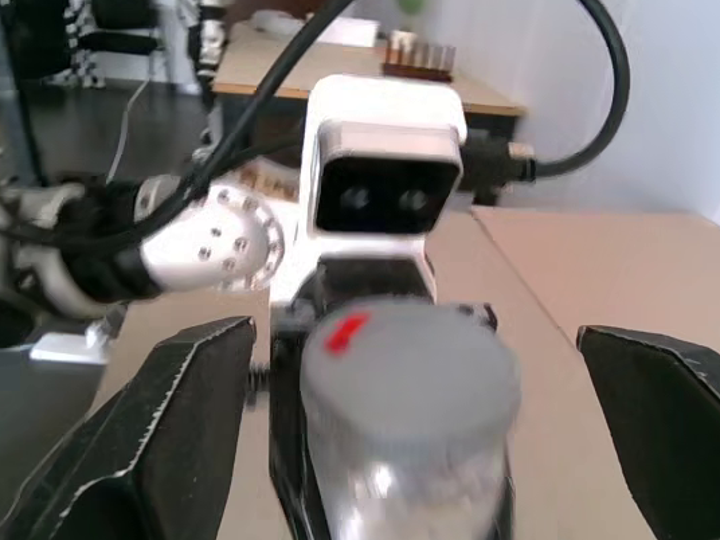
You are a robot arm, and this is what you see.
(1) Find the distance between the spot at x=51, y=214 and the camera. Round it.
Solution: 10 inches
(2) Find the distance between the spot at x=167, y=258 and the camera. Round it.
Solution: 10 inches
(3) Find the distance between the spot at x=438, y=414 and the camera. Round it.
Solution: 4 inches
(4) Find the distance between the spot at x=63, y=286 and the camera. Round it.
Solution: 10 inches
(5) Find the distance between the spot at x=325, y=92 and the camera. Round it.
Solution: 6 inches
(6) Find the distance between the spot at x=135, y=395 and the camera. Round it.
Solution: 3 inches
(7) I need the actual distance from the spot at x=325, y=92 to the spot at x=51, y=214, not the on-screen one. Round it.
Solution: 7 inches
